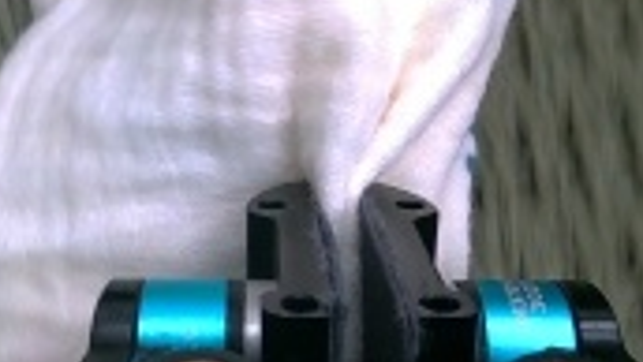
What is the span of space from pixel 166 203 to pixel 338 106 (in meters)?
0.024

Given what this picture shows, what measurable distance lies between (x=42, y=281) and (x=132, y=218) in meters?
0.013

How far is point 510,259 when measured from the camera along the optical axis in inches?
5.49

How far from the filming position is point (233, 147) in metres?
0.097

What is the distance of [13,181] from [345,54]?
0.043 meters

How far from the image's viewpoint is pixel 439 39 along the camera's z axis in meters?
0.106

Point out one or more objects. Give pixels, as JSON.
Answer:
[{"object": "cloth", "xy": [211, 102]}]

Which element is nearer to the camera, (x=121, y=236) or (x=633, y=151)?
(x=121, y=236)

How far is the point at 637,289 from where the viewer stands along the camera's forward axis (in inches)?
5.63

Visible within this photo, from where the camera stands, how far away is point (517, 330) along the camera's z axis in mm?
80

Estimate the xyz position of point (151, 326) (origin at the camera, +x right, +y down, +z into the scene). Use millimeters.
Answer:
(-17, 14, 79)

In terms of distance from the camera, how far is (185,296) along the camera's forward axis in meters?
0.081

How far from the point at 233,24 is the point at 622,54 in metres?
0.081

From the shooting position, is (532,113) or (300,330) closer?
(300,330)

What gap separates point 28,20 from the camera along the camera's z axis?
0.413ft

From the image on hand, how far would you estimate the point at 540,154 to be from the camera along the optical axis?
14.3 cm

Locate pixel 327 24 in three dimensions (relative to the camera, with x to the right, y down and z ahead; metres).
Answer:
(0.000, -0.018, 0.097)

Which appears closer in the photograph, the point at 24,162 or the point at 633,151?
the point at 24,162
